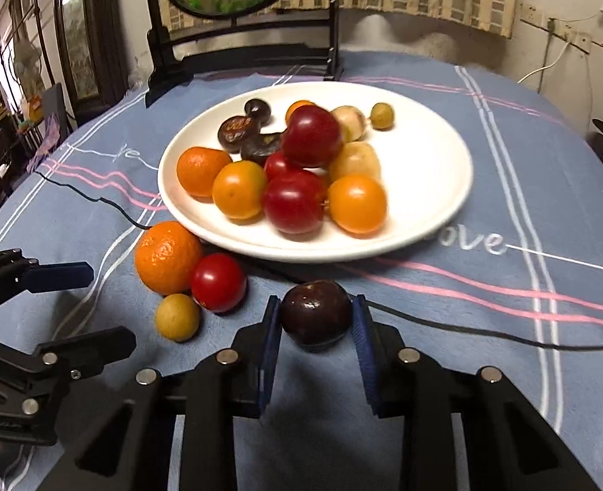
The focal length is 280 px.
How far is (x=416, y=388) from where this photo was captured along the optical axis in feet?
0.205

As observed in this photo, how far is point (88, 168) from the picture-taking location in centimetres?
28.3

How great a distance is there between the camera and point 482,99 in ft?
0.945

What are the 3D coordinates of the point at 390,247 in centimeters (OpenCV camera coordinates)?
(4.3, 0.1, 13.1)

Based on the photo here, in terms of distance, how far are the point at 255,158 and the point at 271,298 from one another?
0.411 ft

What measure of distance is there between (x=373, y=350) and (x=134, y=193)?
254mm

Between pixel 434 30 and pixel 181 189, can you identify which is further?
pixel 434 30

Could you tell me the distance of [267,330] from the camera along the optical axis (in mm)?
96

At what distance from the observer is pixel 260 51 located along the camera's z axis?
0.380 m

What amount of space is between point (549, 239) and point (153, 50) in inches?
25.25

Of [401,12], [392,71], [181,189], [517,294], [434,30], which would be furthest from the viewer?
[434,30]

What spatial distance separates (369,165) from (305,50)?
0.320 metres

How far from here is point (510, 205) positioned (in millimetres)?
176

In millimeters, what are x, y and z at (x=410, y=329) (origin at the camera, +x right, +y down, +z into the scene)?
(56, 45, 133)

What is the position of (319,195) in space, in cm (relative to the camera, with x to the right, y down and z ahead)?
(1.0, -2.8, 15.5)

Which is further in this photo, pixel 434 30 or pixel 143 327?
pixel 434 30

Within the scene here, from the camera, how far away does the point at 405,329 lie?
0.436 feet

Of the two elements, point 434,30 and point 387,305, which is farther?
point 434,30

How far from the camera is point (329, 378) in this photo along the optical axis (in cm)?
12.4

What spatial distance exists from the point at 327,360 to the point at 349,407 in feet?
0.088

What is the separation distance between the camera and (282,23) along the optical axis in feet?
1.086

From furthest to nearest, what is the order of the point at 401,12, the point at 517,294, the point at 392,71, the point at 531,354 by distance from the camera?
the point at 401,12 > the point at 392,71 > the point at 517,294 > the point at 531,354

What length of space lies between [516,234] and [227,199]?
20.4cm
